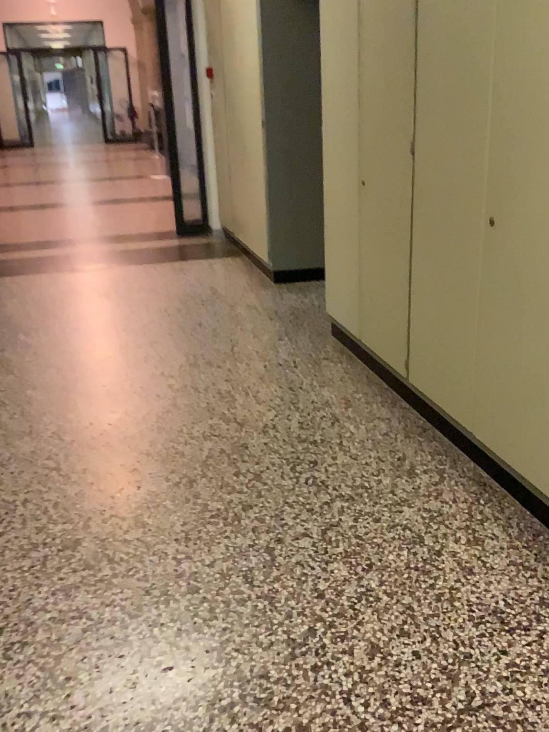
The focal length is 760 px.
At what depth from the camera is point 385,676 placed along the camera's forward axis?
1.94m

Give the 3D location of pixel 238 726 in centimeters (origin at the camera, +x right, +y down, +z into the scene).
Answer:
(-9, 87, 182)

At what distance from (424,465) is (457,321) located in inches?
22.5

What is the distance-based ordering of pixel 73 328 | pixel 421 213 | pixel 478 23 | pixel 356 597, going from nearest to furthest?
pixel 356 597
pixel 478 23
pixel 421 213
pixel 73 328

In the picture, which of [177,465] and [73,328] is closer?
[177,465]

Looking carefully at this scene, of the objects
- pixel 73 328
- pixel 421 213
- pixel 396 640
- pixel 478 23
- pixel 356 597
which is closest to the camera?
pixel 396 640

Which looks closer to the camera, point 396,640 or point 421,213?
point 396,640

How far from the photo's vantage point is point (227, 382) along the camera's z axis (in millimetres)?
3916

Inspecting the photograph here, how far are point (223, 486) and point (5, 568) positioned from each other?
0.84 meters

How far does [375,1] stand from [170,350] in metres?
2.12

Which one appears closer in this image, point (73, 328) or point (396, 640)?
point (396, 640)

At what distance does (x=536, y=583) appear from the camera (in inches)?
88.4

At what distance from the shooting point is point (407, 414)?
3.42 metres

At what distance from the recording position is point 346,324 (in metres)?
4.22

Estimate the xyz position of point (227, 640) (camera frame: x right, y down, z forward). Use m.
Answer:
(-0.13, 0.76, 2.10)

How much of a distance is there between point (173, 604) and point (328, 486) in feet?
2.70

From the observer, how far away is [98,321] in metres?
4.98

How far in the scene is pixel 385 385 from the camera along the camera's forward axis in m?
3.74

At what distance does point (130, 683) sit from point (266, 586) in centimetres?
52

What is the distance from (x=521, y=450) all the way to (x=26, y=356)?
2.93m

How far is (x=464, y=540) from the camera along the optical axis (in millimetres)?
2479

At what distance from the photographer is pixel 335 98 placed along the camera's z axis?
3.86 metres

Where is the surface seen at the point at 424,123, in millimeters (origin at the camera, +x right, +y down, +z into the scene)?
(579, -930, 2944)
